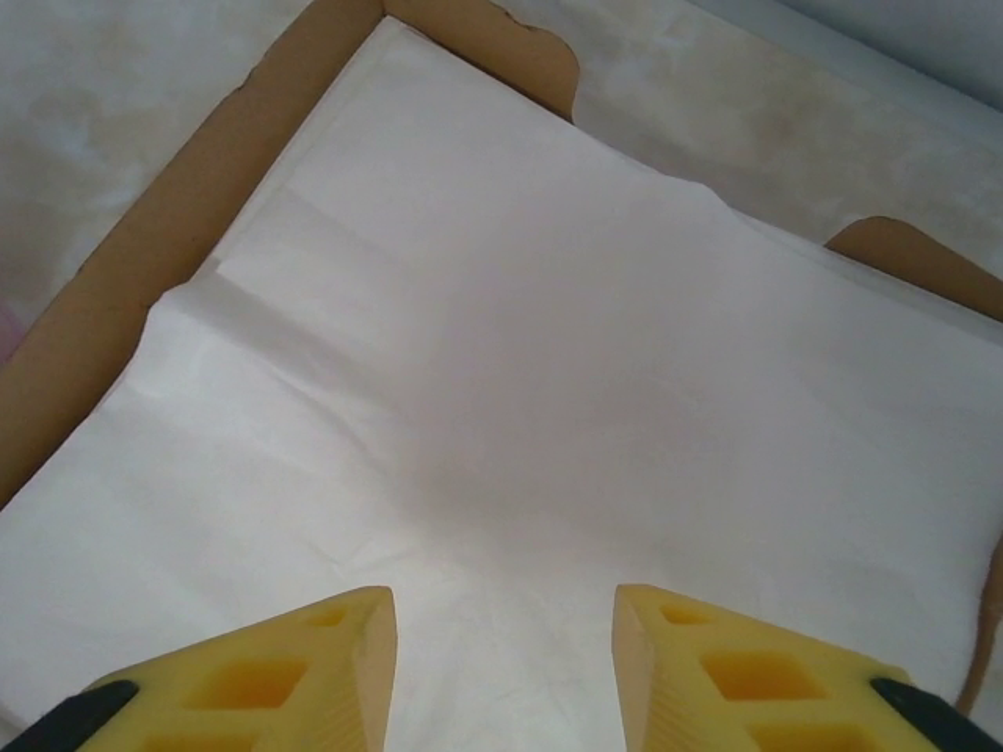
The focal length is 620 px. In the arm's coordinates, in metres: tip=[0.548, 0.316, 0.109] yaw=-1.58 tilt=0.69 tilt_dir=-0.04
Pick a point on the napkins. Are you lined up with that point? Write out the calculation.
Napkins: at (517, 345)
Spot straight below the gripper: (499, 589)
Gap right in the picture ≈ 0.004 m
Gap up in the picture ≈ 0.057 m
Picture right, in the arm's axes = (cos(yaw), sin(yaw)) = (cos(-1.58), sin(-1.58)) = (-0.009, -1.000)
Picture up, in the arm's axes = (-sin(yaw), cos(yaw)) = (1.000, -0.009)
Move = gap right × picture right + gap up × picture up = 0.004 × (-0.009, -1.000) + 0.057 × (1.000, -0.009) = (0.057, -0.005) m
Goal = tip + move = (0.548, 0.316) + (0.057, -0.005) = (0.605, 0.311) m
Length of the move = √(0.057² + (-0.005)²) = 0.057 m
Lined up (within 0.02 m)? 0.057 ≥ 0.02, so no
